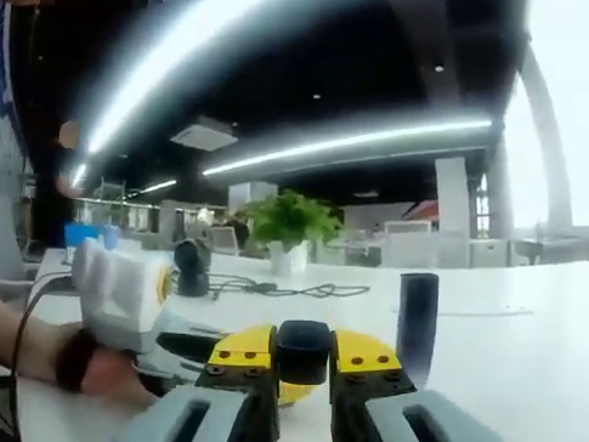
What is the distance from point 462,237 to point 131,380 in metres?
1.38

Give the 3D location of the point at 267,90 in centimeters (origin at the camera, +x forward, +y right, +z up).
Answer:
(284.1, -34.9, 158.1)

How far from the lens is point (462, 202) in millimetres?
4319

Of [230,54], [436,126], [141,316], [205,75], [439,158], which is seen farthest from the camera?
[439,158]

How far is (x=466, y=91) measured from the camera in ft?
7.97

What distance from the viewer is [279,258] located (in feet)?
3.07

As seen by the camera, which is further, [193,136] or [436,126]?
[193,136]

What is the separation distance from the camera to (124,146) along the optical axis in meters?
3.81

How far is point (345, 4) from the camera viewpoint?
1.52 metres

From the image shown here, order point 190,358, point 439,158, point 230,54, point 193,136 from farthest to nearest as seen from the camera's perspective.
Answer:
point 439,158 → point 193,136 → point 230,54 → point 190,358

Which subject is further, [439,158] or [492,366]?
[439,158]

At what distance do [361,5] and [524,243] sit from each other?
2.40 meters

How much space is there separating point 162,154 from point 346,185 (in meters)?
3.80

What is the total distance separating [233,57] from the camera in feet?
7.23

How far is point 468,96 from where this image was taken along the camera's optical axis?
2521 mm

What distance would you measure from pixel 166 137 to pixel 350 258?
3.60 metres

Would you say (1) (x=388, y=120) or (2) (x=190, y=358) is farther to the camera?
(1) (x=388, y=120)

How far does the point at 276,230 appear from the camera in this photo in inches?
34.84

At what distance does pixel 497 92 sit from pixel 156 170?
6.23 m

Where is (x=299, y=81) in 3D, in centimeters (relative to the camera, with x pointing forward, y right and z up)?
(267.3, 3.4, 160.5)

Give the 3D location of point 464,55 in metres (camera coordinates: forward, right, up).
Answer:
(1.827, 1.750, 1.723)

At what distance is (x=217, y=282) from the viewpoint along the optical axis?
0.75m

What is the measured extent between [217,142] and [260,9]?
2.57 meters
